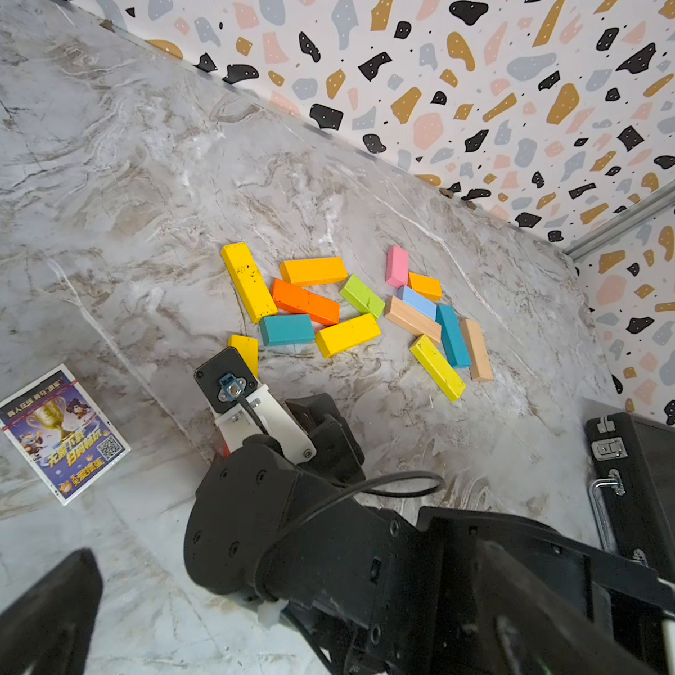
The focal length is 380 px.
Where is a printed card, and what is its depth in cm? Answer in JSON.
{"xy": [59, 432], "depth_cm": 29.6}
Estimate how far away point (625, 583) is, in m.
0.135
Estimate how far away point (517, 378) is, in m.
0.597
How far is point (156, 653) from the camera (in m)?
0.287
